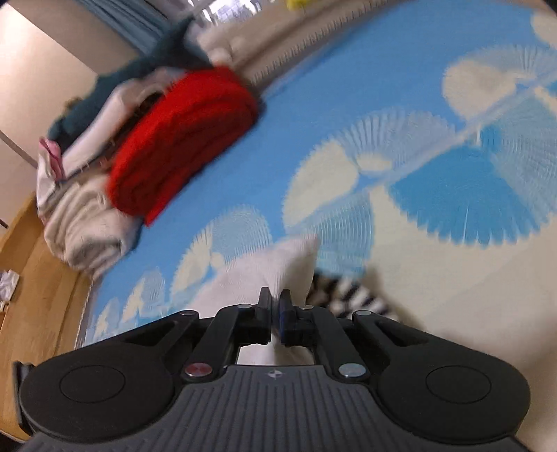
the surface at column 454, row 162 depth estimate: 24 cm
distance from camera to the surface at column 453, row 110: 27 cm
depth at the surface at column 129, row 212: 83 cm
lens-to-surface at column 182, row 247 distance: 59 cm
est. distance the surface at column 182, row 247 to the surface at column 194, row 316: 54 cm
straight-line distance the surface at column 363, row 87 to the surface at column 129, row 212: 83 cm
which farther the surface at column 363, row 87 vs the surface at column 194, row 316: The surface at column 363, row 87
